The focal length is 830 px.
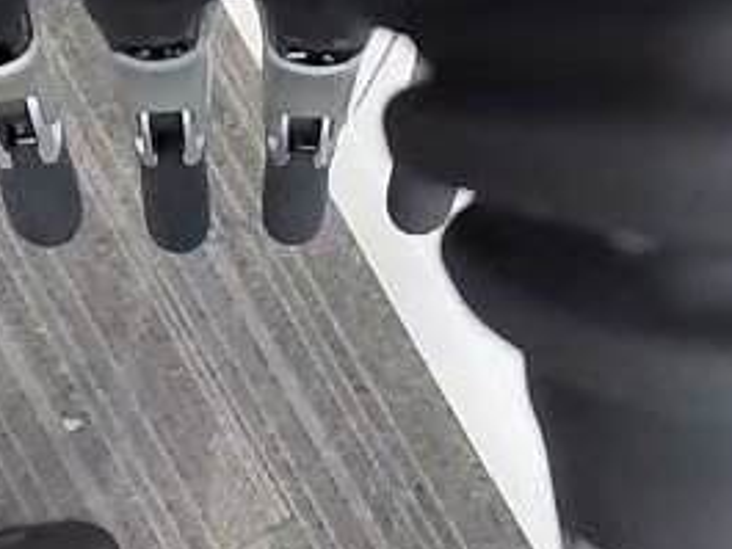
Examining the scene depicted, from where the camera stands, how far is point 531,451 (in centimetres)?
56.6

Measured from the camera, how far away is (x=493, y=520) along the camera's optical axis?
647mm

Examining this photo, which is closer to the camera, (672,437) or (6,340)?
(672,437)

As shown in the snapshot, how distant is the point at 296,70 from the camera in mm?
154

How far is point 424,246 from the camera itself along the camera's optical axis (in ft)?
1.834

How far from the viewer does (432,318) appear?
60.2 centimetres

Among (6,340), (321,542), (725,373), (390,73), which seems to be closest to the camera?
(725,373)

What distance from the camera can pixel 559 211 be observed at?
0.066 metres

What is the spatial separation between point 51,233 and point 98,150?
0.447 meters

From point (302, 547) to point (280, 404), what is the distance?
107 mm

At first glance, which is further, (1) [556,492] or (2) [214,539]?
(2) [214,539]

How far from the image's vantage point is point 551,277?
67mm

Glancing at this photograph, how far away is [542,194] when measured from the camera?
66 millimetres

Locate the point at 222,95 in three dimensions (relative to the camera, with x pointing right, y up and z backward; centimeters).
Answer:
(-11.0, 13.6, -63.8)

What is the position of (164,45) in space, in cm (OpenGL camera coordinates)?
(-3.4, 3.8, -14.1)

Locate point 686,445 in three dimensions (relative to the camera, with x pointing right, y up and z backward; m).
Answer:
(0.026, -0.014, -0.070)

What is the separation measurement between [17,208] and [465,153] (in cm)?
13.3

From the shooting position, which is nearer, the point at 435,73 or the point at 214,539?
the point at 435,73

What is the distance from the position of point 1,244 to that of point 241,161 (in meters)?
0.184

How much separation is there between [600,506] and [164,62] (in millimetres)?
108

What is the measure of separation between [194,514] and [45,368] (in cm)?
14.9

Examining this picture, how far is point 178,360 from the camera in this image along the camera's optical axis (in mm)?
597

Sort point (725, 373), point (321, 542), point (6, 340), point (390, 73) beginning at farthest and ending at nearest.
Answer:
point (321, 542)
point (6, 340)
point (390, 73)
point (725, 373)
